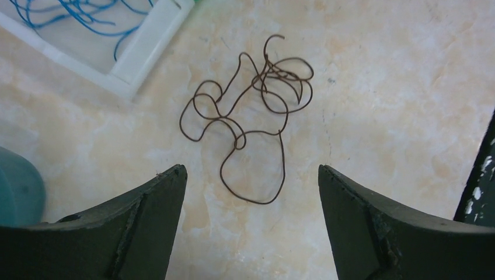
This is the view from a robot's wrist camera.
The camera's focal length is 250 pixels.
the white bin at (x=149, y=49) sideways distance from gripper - 0.099 metres to the left
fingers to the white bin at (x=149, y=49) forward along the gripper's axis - 0.140 metres
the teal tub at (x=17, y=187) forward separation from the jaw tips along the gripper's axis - 0.030 metres
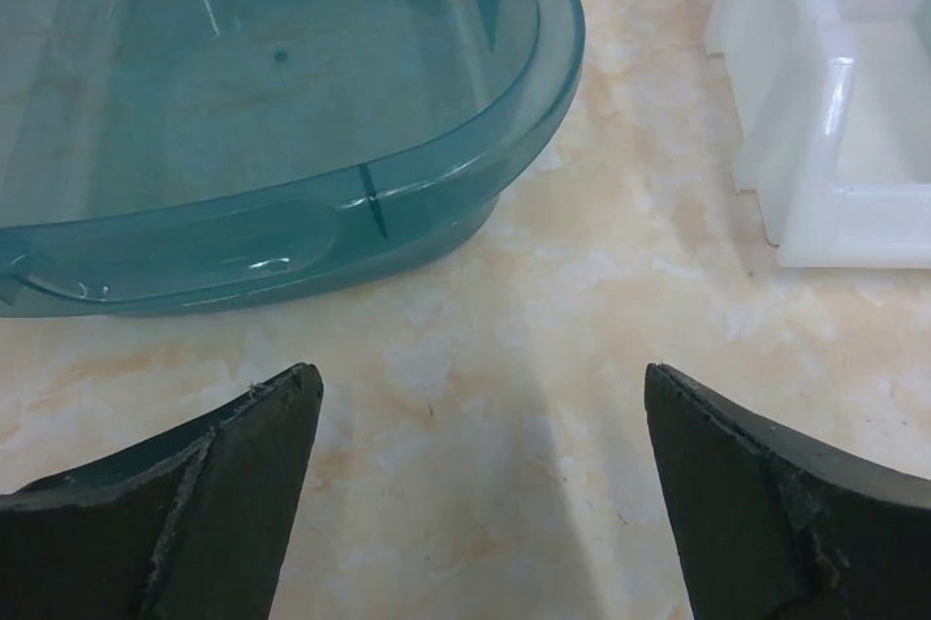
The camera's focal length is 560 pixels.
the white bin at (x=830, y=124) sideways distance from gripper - 0.110 metres to the right
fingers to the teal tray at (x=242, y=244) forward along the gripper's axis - 0.028 metres
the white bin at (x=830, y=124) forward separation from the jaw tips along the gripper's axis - 0.076 metres
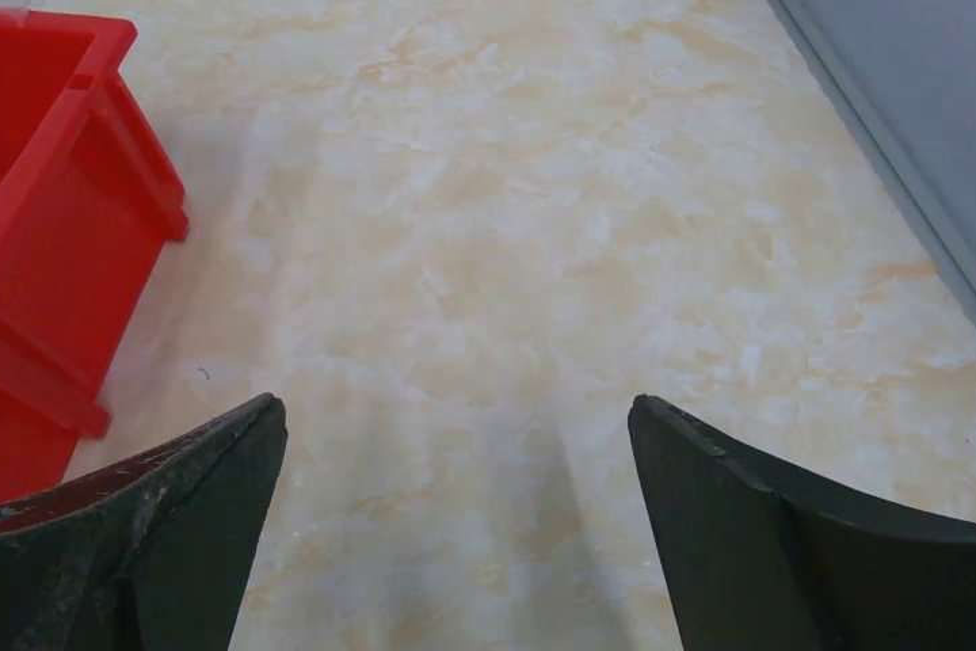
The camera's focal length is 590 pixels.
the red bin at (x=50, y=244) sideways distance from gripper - 0.127 metres to the left
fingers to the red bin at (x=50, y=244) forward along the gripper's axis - 0.055 metres
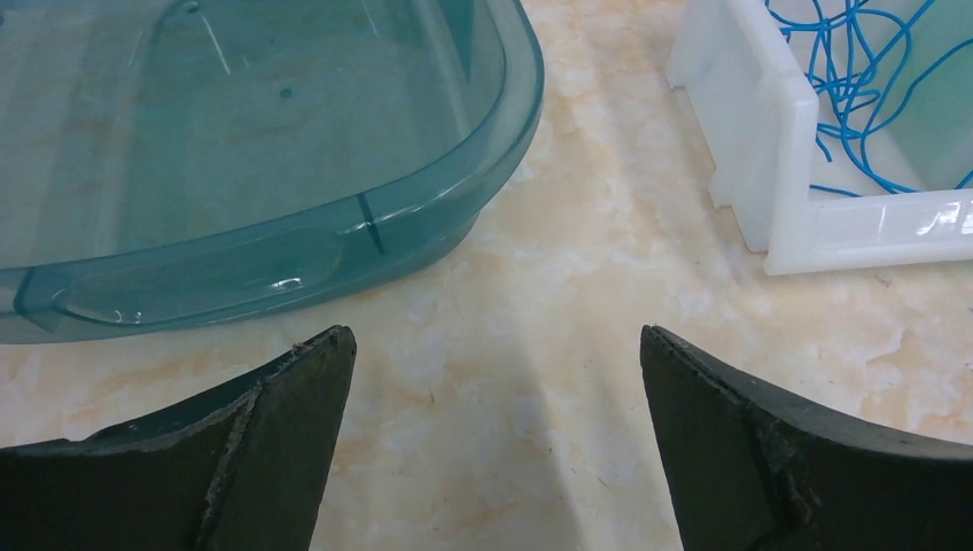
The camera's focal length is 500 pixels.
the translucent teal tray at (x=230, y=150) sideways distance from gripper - 0.153 metres to the left
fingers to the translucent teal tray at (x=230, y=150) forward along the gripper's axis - 0.157 metres
